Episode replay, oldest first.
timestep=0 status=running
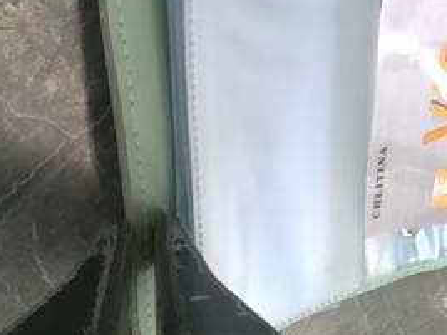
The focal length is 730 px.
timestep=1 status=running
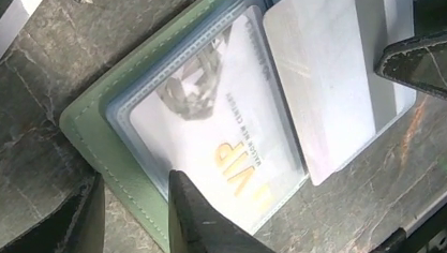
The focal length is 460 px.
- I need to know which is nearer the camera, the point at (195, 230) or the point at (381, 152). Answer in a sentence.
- Of the point at (195, 230) and the point at (381, 152), the camera is closer to the point at (195, 230).
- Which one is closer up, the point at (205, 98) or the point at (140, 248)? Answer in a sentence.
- Between the point at (205, 98) and the point at (140, 248), the one closer to the camera is the point at (205, 98).
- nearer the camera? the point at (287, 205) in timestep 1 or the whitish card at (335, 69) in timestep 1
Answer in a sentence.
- Of the point at (287, 205) in timestep 1 and the whitish card at (335, 69) in timestep 1, nearest the camera position is the whitish card at (335, 69) in timestep 1.
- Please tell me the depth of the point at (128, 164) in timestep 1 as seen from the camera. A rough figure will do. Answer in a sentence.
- Seen from the camera, the point at (128, 164) in timestep 1 lies at a depth of 6 inches.
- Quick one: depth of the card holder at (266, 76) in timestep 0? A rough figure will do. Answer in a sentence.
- Measured from the camera, the card holder at (266, 76) in timestep 0 is 6 inches away.
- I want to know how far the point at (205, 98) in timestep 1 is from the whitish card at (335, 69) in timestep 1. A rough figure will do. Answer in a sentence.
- The point at (205, 98) in timestep 1 and the whitish card at (335, 69) in timestep 1 sit about 2 inches from each other.
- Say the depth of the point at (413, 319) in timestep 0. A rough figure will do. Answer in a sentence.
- The distance from the camera to the point at (413, 319) in timestep 0 is 8 inches.
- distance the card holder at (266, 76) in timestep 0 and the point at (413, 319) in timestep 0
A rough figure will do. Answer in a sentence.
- The straight-line distance between the card holder at (266, 76) in timestep 0 and the point at (413, 319) in timestep 0 is 4 inches.
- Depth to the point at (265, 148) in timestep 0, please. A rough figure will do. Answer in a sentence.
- From the lens, the point at (265, 148) in timestep 0 is about 6 inches away.
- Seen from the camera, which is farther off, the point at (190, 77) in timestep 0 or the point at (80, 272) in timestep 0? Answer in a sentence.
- Seen from the camera, of the point at (190, 77) in timestep 0 and the point at (80, 272) in timestep 0 the further one is the point at (190, 77) in timestep 0.
